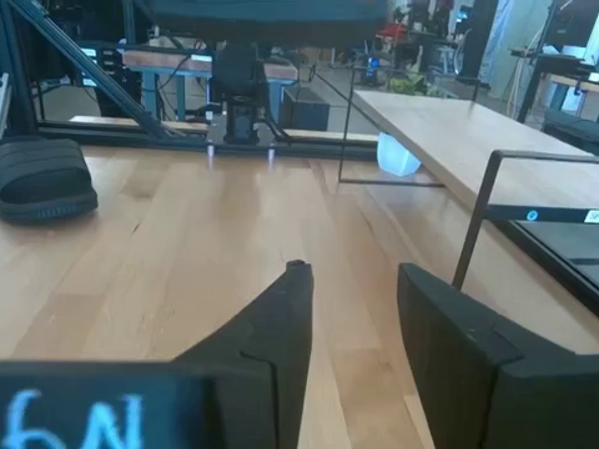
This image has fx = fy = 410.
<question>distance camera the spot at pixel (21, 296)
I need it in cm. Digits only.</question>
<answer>36.7</answer>
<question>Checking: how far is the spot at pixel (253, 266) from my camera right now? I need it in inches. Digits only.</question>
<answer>17.3</answer>
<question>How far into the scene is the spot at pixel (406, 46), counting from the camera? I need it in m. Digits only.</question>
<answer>3.819</answer>
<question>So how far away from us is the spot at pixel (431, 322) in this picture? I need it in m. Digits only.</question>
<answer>0.080</answer>
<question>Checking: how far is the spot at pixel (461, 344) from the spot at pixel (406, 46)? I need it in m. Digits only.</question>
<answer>4.251</answer>
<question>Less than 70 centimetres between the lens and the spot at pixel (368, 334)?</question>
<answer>Yes</answer>
